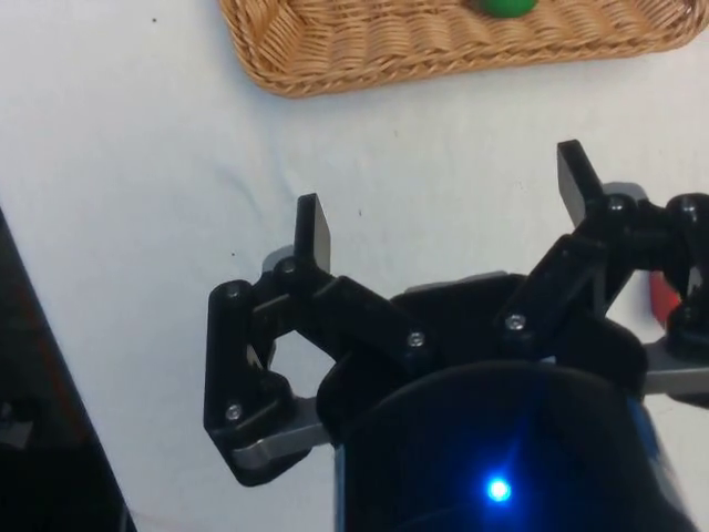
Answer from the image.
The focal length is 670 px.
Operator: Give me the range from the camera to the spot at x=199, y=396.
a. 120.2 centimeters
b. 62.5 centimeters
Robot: b.
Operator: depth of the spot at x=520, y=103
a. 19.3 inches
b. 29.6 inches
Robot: a.
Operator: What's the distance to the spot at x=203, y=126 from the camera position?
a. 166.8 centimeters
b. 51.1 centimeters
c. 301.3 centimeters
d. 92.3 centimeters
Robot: b.
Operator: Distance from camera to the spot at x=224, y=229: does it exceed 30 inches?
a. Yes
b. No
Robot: b.
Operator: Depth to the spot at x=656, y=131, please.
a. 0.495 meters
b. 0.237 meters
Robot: a.
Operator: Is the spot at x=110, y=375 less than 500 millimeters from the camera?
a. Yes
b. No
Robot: b.
